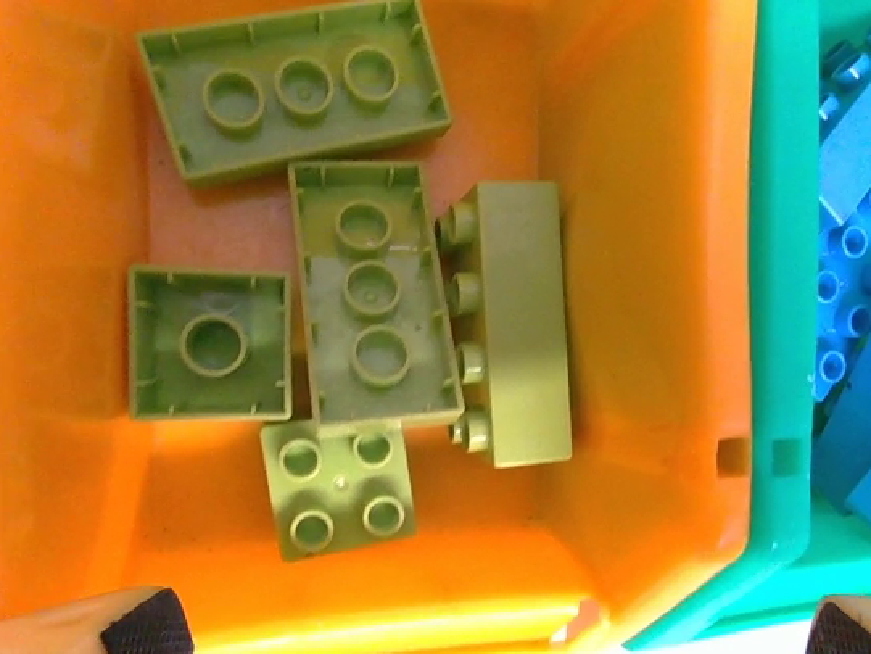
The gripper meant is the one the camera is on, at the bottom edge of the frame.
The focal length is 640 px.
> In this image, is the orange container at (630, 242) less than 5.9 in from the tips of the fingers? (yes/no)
yes
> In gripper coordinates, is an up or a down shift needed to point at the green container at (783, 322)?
Move up.
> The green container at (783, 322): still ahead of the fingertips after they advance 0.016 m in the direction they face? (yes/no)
yes
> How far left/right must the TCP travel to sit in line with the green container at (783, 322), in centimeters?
Approximately 4.9 cm to the right.
